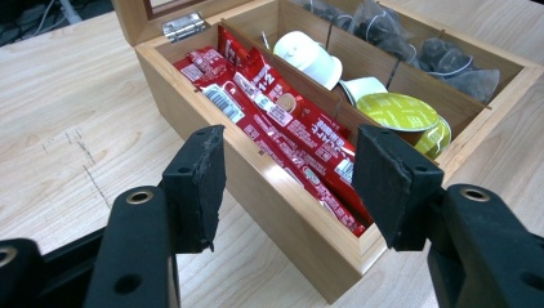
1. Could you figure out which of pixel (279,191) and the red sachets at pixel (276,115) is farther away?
red sachets at pixel (276,115)
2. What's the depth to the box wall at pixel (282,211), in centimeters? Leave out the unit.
15.5
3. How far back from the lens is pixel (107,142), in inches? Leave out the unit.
10.0
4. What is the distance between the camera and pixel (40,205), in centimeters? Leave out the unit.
21.6
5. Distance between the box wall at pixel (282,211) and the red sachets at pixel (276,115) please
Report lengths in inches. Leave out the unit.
2.7
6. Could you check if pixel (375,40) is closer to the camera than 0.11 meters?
No
